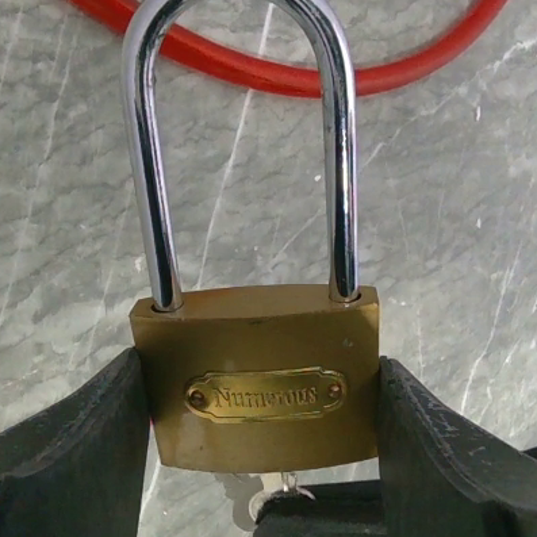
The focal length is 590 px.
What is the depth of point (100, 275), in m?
0.23
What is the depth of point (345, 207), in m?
0.13
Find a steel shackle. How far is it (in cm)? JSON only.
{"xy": [158, 10], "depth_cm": 11.3}
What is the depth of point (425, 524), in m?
0.09
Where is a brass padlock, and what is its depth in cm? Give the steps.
Position in the image: (259, 355)
Edge pixels: (142, 224), (355, 217)
Size in the image = √((355 - 142)² + (224 - 217)²) = 213 px
True size ≈ 4.8 cm
Depth = focal length · true size / size in the image = 590 · 4.8 / 213 = 13.3 cm
